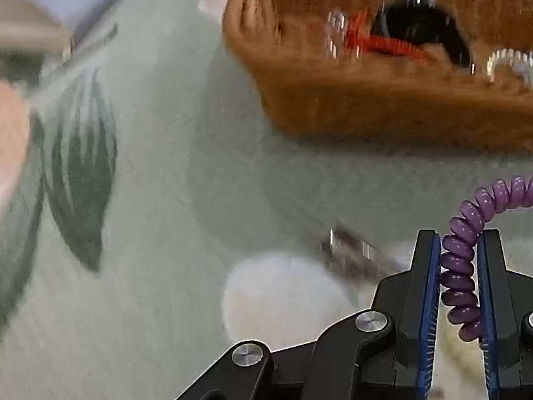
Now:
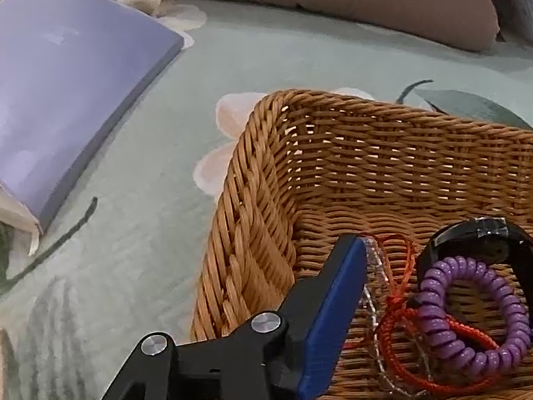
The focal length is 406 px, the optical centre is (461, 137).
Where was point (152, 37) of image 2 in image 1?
out of view
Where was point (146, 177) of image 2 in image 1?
[158, 10]
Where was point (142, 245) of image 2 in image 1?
[158, 45]
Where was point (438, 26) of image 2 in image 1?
out of view
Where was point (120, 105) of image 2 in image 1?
out of view
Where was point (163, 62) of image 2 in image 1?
out of view
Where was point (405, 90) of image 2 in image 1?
out of view
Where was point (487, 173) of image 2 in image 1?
out of view
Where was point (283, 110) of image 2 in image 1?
out of view
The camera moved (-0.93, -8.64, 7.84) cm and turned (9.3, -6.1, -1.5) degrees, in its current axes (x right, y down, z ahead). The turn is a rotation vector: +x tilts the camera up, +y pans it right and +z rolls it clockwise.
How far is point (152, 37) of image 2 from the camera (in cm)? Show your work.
In image 1: out of view, so can't triangulate
Depth by eye ≈ 28.4 cm
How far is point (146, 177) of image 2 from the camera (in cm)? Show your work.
In image 1: (158, 10)
Lens distortion: too large to triangulate
Depth by eye ≈ 19.4 cm
